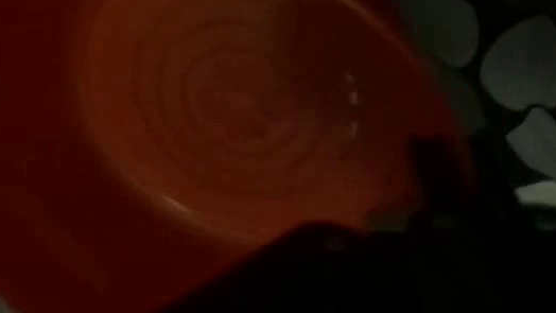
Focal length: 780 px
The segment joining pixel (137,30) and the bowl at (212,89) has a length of 2.5 cm.
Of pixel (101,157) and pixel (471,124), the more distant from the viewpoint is pixel (471,124).
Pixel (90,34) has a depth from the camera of 19.7 cm.
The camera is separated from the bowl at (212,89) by 20.3 cm.
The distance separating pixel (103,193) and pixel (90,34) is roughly 4.7 cm.
